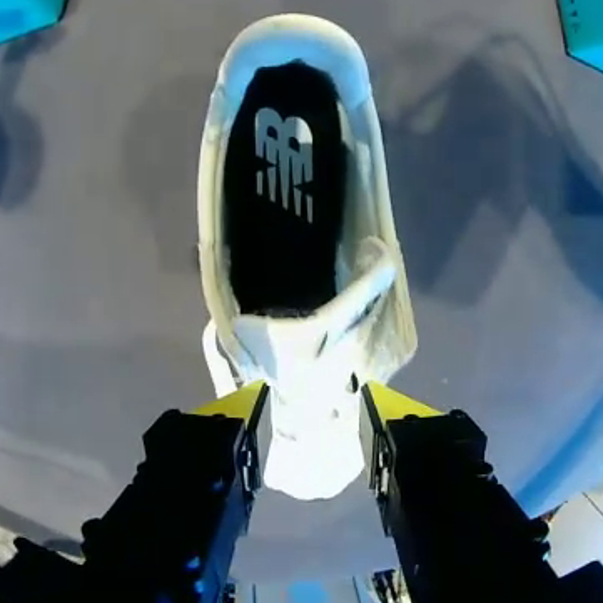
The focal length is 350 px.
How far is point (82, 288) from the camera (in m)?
0.21
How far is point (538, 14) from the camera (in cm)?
20.4
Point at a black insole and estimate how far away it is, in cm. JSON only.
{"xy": [284, 167], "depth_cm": 17.1}
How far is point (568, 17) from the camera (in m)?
0.20
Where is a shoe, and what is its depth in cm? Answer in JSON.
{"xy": [299, 226], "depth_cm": 18.1}
